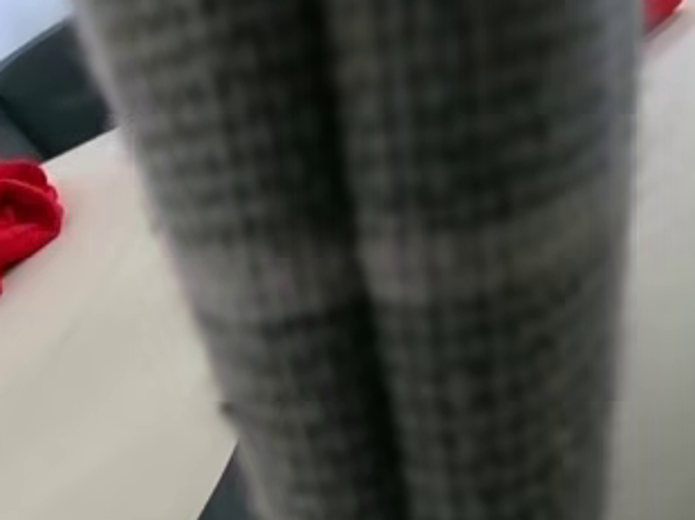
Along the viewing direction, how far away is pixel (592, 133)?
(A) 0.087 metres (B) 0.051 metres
B
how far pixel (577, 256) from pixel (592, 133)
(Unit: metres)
0.007 metres
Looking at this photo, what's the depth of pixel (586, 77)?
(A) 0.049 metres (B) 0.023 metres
A
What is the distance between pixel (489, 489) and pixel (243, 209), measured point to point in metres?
0.022 metres
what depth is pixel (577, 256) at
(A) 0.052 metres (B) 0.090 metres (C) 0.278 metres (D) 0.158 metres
A
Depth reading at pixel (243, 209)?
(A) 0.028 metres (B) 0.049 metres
B
